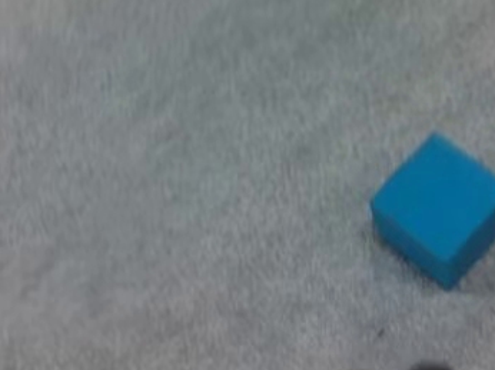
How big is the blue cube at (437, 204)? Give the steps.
Actual size ≈ 4.3 cm
Edge pixels: (396, 169), (488, 248)
Apparent size = √((488 - 396)² + (248 - 169)²) = 121 px
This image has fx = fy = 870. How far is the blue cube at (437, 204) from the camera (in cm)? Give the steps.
Distance from the camera = focal length × actual size / apparent size = 870 × 4.3 / 121 = 30.9 cm
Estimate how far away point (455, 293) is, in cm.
30.3
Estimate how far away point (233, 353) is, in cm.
30.7
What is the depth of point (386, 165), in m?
0.328
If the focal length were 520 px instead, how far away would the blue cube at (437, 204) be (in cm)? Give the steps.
Distance from the camera = focal length × actual size / apparent size = 520 × 4.3 / 121 = 18.5 cm
